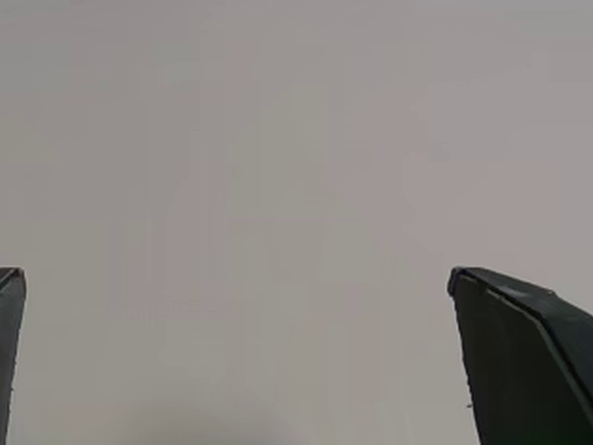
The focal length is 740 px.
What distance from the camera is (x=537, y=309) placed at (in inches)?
4.26

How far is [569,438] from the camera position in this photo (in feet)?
0.31

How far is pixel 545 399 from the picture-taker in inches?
3.96

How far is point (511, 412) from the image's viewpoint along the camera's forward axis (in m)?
0.11

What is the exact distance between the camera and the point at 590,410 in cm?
9.2

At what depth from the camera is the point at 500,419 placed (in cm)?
11.1
